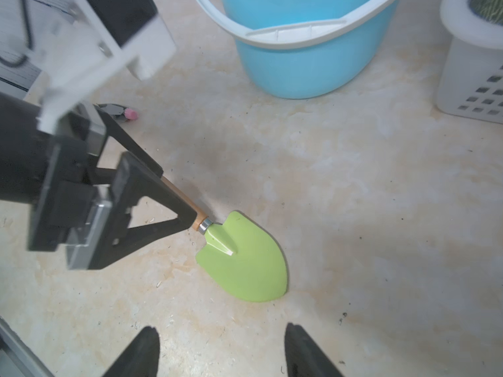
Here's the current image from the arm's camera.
The left/right gap between the gripper fingers and the light-blue plastic bucket at (x=309, y=37) measures 7 cm to the right.
The gripper's remaining advance to be level with the light-blue plastic bucket at (x=309, y=37) is 15 cm.
The alignment correction needed for the white basket at (x=483, y=57) in the gripper's frame is 18 cm to the right and 10 cm up.
